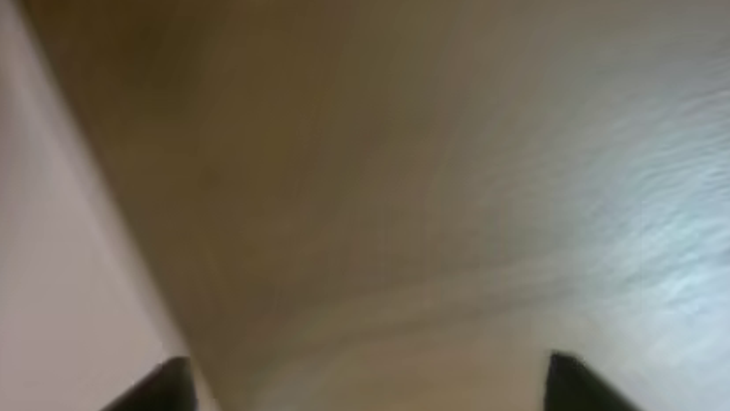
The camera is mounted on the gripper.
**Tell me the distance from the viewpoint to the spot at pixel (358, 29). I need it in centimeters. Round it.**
16 centimeters, roughly.

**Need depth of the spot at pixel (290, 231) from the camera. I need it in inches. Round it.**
The depth is 7 inches.

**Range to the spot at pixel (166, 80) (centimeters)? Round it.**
Looks like 16 centimeters.

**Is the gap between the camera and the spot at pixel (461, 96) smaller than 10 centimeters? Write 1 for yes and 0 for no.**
0

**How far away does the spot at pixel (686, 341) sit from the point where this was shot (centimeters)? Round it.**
I'd say 21 centimeters.

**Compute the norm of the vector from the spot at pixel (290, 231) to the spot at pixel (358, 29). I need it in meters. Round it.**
They're about 0.07 meters apart.

